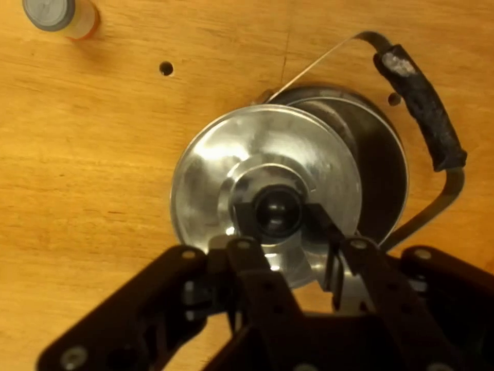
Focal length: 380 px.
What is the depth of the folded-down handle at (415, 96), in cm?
20.2
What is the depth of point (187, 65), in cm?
25.5
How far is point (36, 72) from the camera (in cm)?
25.9
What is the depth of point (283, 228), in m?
0.158
